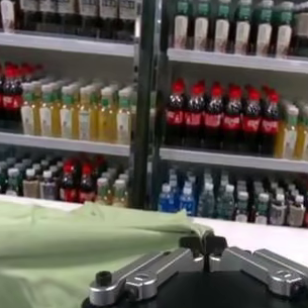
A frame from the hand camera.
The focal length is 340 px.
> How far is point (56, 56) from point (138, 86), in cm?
approximately 60 centimetres
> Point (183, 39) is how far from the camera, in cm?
approximately 120 centimetres
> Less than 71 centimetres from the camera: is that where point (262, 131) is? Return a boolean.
false
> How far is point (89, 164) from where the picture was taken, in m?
approximately 1.39 metres
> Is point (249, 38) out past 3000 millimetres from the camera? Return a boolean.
false
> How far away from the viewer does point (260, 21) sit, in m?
approximately 1.15 metres
